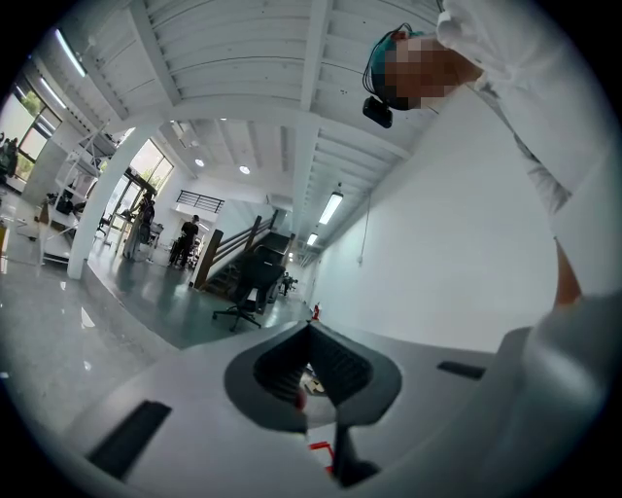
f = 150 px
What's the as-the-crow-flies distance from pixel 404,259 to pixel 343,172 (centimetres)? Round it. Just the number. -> 167
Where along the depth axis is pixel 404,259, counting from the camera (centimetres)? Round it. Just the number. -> 112
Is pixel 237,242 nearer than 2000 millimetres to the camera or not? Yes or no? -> No.
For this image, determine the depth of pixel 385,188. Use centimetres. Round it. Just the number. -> 184
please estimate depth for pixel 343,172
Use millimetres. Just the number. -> 2140
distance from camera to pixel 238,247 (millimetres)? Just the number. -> 3856
